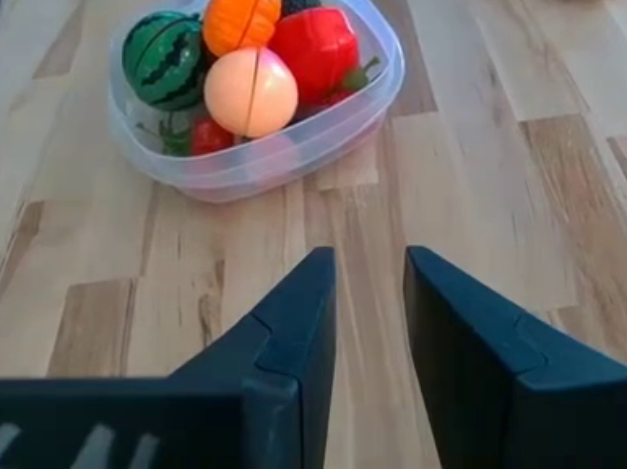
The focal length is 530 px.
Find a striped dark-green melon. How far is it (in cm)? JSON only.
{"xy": [163, 55], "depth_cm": 29.9}
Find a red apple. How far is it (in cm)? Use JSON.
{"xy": [314, 47], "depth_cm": 29.3}
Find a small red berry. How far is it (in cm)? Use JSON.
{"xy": [211, 137], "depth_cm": 29.5}
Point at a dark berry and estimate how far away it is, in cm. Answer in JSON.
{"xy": [298, 4], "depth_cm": 31.6}
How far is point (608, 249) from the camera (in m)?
0.251
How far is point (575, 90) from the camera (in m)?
0.319
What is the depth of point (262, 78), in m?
0.265
